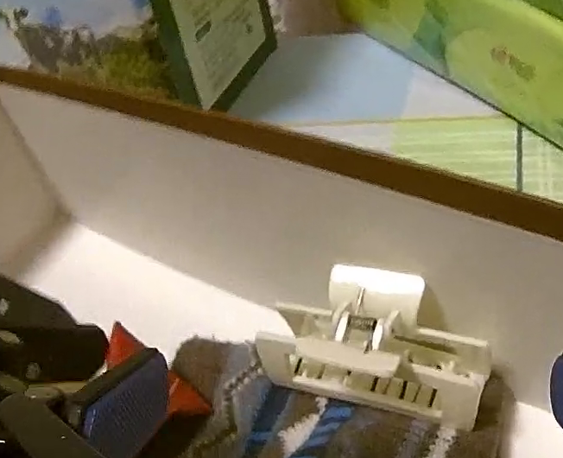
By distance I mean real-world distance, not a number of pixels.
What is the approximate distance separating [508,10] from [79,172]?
240mm

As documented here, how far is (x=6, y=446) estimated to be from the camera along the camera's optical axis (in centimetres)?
8.2

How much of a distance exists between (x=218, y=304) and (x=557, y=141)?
20.4cm

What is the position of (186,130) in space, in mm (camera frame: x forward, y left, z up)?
(241, 36, 37)

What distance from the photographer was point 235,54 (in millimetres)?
429

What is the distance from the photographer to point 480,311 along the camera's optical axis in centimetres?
21.5

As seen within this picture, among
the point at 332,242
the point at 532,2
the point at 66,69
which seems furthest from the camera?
the point at 66,69

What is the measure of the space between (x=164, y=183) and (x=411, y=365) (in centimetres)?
13.2

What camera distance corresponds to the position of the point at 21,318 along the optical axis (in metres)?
0.279

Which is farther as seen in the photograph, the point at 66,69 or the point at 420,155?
the point at 66,69

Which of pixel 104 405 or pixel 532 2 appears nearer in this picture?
pixel 104 405

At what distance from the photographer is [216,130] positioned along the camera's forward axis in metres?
0.231

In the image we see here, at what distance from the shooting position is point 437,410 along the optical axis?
0.724ft

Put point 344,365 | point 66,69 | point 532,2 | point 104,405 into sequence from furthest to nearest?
point 66,69 > point 532,2 > point 344,365 > point 104,405

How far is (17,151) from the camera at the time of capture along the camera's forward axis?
35.1 cm

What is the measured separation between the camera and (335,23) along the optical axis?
495 mm

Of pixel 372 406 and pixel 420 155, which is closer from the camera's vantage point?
pixel 372 406

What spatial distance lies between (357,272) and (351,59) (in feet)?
0.846

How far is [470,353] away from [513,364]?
21 millimetres

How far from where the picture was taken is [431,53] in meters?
0.399

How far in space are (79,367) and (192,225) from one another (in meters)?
0.123

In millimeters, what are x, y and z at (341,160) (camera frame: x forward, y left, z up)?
(204, -19, 22)

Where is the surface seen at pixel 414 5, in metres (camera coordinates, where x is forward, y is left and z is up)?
(0.386, -0.082, 0.141)
